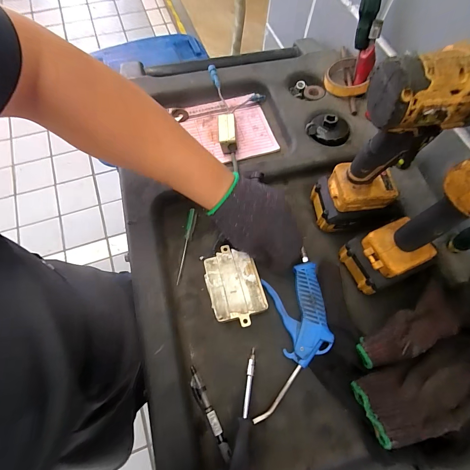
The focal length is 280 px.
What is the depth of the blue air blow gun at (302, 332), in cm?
36.7
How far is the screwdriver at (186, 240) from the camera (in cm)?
42.2
